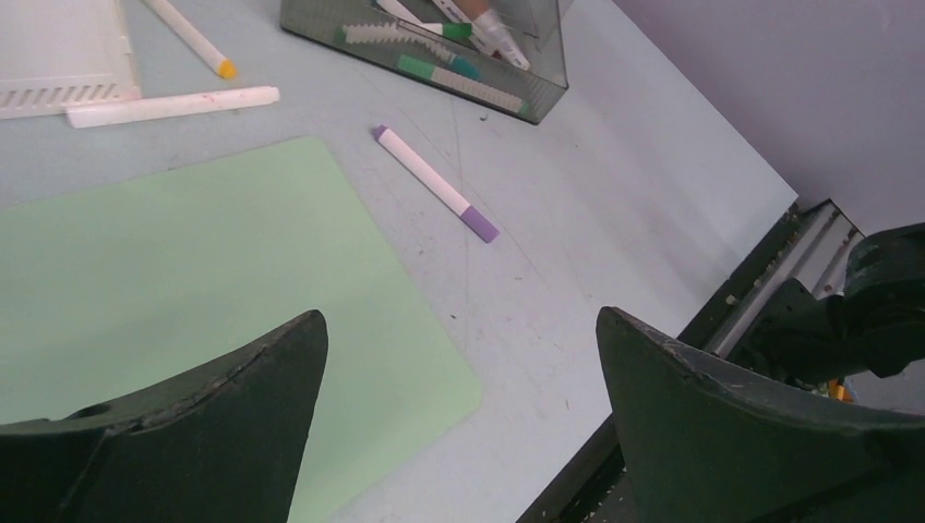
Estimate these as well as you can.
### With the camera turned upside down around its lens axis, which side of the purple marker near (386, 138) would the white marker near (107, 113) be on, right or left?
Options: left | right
right

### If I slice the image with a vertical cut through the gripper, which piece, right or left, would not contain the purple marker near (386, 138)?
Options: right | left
right

